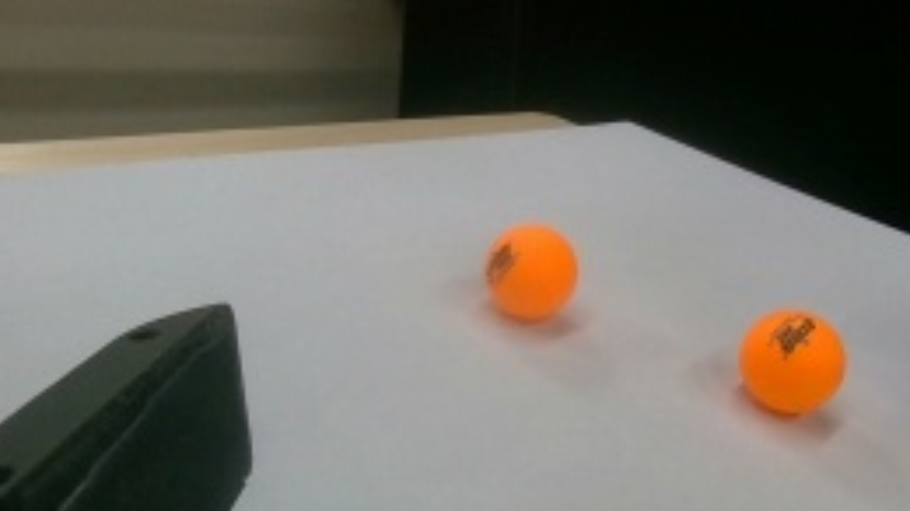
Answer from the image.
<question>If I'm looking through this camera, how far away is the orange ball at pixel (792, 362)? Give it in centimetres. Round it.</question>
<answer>28 centimetres</answer>
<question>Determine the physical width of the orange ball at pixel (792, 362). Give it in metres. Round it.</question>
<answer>0.04 metres</answer>
